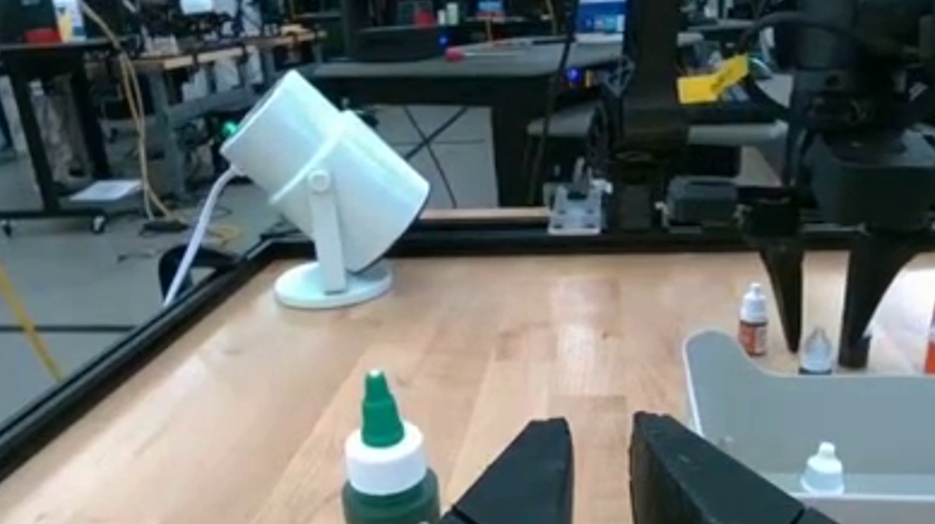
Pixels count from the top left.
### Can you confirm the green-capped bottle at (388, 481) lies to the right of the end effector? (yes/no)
no

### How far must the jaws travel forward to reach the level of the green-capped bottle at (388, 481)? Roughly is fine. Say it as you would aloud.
thirteen centimetres

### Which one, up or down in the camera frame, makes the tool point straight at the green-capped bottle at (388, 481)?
down

